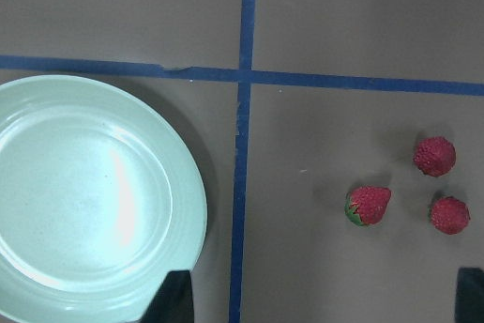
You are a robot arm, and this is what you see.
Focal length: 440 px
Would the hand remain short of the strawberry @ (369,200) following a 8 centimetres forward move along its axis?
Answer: yes
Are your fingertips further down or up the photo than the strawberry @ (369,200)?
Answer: down
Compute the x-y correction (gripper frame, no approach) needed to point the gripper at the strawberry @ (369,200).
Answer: 4.6 centimetres right, 2.1 centimetres down
